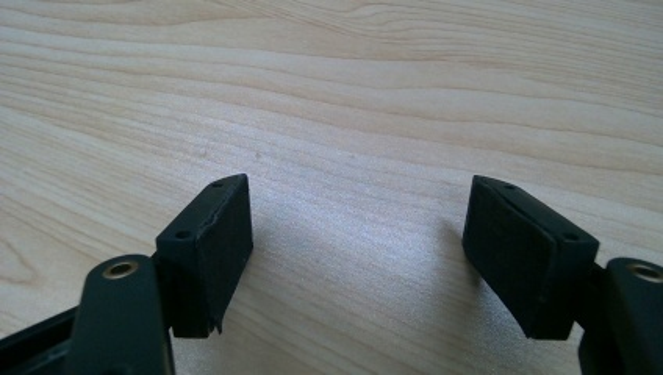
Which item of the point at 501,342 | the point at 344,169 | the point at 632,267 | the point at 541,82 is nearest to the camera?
the point at 632,267

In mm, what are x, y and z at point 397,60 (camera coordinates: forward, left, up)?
(145, -29, 55)

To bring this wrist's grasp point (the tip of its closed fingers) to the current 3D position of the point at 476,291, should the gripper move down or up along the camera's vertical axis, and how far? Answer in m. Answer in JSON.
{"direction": "down", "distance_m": 0.022}

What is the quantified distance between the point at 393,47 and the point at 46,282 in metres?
0.152

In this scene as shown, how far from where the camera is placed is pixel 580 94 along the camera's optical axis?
0.450ft

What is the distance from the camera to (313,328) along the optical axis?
0.094 metres

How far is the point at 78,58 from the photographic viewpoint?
144 millimetres

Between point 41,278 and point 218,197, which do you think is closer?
point 218,197

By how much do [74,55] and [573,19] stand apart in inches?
8.96

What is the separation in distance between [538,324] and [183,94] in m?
0.137

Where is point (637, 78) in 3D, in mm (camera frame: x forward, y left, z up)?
(142, -129, 46)

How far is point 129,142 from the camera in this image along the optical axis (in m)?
0.124

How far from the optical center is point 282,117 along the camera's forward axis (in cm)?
13.0

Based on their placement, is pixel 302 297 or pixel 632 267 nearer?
pixel 632 267

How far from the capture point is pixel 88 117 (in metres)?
0.129

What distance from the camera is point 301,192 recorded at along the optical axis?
115 mm

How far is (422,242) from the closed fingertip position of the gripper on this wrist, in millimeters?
23

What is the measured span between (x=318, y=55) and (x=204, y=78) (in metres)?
0.049

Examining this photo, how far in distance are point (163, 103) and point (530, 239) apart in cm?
13.2

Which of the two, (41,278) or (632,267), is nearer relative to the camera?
(632,267)

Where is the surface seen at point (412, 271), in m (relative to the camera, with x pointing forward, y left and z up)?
(0.102, -0.025, -0.025)

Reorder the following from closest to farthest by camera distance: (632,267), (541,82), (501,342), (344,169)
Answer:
(632,267)
(501,342)
(344,169)
(541,82)

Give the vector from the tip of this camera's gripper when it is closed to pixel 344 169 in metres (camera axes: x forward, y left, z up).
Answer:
(0.007, 0.004, 0.015)

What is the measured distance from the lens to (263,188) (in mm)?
115

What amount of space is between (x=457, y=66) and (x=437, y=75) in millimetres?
11

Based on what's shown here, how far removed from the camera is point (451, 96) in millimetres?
135

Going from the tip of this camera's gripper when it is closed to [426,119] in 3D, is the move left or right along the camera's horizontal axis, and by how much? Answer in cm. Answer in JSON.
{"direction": "right", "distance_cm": 2.8}
